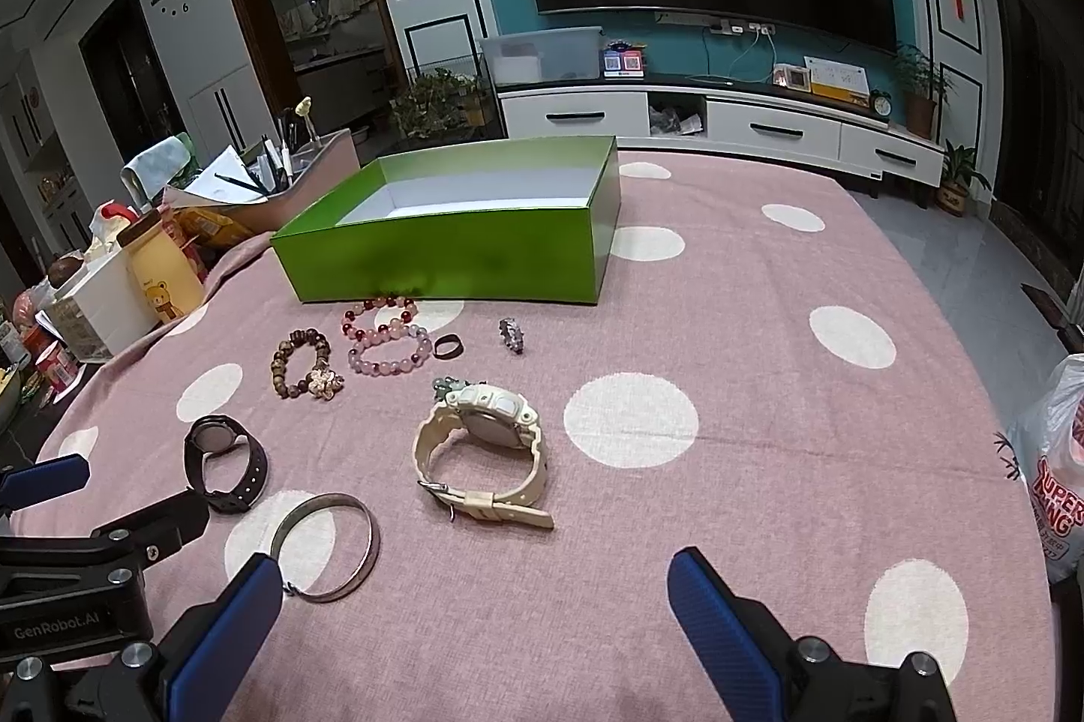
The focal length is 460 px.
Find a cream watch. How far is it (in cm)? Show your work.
Position in the image: (493, 414)
Edge pixels: (472, 384), (486, 520)
Apparent size = sqrt((486 - 472)**2 + (520 - 384)**2) = 137 px
Actual size ~ 6.3 cm
Distance from the camera = focal length * actual size / apparent size = 460 * 6.3 / 137 = 21.2 cm
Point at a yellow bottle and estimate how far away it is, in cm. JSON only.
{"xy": [160, 268], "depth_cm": 42.8}
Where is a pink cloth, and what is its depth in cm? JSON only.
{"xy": [506, 708], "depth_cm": 15.3}
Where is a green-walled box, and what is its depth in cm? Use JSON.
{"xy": [511, 217], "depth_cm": 27.7}
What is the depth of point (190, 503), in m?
0.14
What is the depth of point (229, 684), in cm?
7.5
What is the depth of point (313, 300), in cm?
40.0
